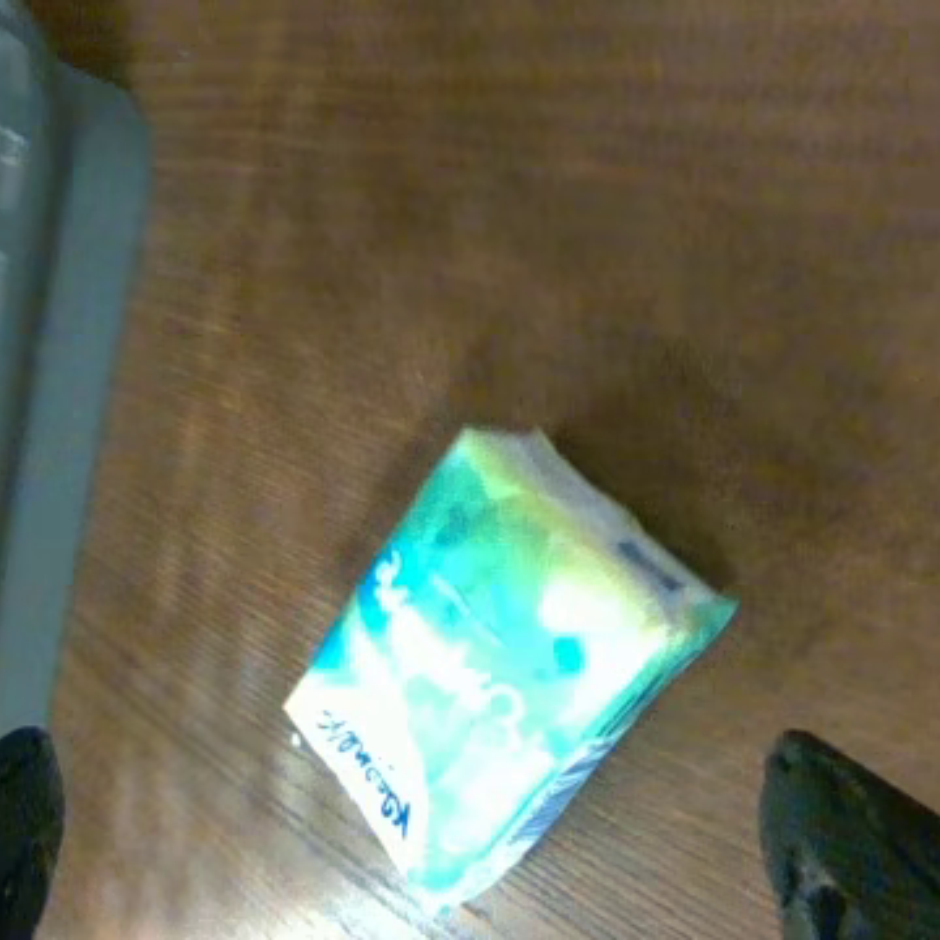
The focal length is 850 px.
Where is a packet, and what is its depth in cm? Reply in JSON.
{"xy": [526, 622], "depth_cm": 14.2}
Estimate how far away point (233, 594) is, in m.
0.238
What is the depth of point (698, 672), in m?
0.153
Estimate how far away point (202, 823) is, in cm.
24.1
